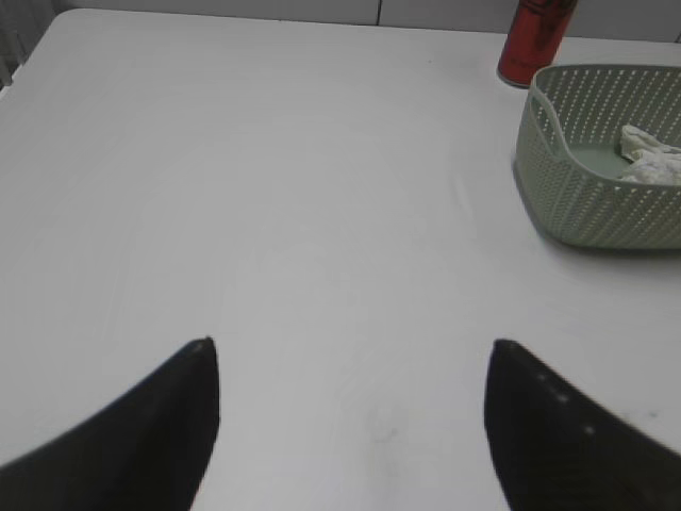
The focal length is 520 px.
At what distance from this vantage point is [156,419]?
8.5cm

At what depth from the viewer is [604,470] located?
0.232 feet

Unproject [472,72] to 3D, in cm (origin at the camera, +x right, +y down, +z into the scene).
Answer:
(15.3, -19.9, 62.1)

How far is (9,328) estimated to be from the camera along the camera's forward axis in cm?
38.4

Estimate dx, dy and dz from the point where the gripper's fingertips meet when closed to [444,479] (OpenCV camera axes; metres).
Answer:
(0.061, 0.117, 0.209)

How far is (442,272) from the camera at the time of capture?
431 millimetres

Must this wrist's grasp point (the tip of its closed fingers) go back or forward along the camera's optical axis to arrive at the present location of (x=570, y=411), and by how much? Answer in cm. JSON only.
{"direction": "back", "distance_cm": 3.4}

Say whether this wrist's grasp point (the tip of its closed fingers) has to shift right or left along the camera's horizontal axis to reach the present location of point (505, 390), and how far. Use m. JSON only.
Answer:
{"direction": "right", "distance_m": 0.030}

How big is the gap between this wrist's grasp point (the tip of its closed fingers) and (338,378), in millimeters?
257

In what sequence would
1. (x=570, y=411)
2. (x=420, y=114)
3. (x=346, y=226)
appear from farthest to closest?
(x=420, y=114) > (x=346, y=226) > (x=570, y=411)

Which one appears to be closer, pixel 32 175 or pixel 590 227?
pixel 590 227

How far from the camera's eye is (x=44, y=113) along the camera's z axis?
543mm

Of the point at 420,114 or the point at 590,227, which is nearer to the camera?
the point at 590,227

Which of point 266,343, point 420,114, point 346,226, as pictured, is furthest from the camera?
point 420,114

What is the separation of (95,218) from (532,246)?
1.241 ft

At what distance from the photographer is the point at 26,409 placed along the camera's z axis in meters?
0.35

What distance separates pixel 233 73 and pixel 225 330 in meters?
0.34

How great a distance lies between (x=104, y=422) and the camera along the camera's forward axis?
0.08m

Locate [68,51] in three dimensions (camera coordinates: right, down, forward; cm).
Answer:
(-32.2, -22.1, 61.7)

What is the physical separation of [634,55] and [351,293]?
21.73 inches

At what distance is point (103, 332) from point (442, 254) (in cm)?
27.1

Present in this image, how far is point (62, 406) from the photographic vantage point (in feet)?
1.15

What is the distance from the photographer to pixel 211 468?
0.33m

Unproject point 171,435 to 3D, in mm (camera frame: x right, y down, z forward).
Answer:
(-30, 34, 92)

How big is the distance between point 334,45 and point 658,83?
35.7 centimetres

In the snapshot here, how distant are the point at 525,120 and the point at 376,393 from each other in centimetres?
28.0

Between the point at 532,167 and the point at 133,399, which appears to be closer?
the point at 133,399
